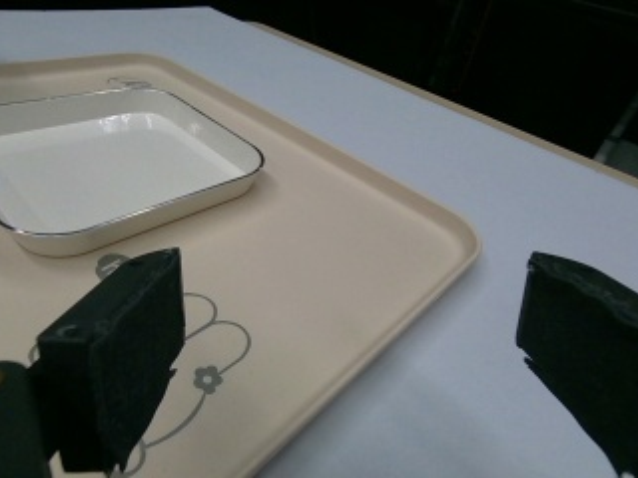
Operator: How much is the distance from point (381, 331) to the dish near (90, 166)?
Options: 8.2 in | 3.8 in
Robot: 8.2 in
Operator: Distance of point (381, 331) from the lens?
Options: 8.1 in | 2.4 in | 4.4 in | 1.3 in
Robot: 8.1 in
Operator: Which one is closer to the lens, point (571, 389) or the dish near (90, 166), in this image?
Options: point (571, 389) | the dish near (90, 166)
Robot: point (571, 389)
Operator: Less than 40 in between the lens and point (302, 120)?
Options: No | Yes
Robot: Yes
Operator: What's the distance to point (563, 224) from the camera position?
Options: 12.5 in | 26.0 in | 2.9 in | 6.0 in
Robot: 12.5 in
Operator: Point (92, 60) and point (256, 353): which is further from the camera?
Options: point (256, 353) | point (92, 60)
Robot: point (92, 60)
